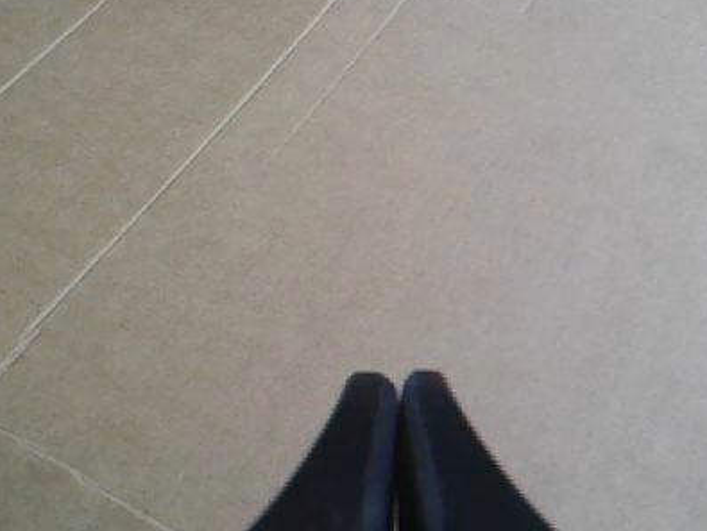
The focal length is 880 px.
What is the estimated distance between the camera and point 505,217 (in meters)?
0.325

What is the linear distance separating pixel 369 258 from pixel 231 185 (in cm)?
6.6

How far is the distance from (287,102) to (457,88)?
7.1 cm

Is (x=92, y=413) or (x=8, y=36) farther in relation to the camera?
(x=8, y=36)

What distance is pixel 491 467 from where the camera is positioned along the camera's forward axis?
9.4 cm

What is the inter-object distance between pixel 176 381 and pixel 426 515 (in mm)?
224

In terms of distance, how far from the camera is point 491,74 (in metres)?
0.365

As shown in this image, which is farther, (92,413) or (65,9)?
(65,9)

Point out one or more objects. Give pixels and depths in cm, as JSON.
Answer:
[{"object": "wide lid panel", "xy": [618, 263], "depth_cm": 30.9}]

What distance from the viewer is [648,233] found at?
31.5cm

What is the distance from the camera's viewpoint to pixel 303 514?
0.085 m

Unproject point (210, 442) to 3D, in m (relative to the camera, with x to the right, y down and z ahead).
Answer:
(-0.045, 0.056, 0.287)

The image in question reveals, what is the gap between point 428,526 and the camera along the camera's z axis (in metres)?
0.083

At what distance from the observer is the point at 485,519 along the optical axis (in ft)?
0.274

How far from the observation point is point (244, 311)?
0.312 m

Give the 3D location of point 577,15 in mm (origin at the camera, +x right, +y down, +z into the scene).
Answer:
(99, -110, 381)

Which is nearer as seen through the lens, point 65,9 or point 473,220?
point 473,220

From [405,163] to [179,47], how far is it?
0.123m
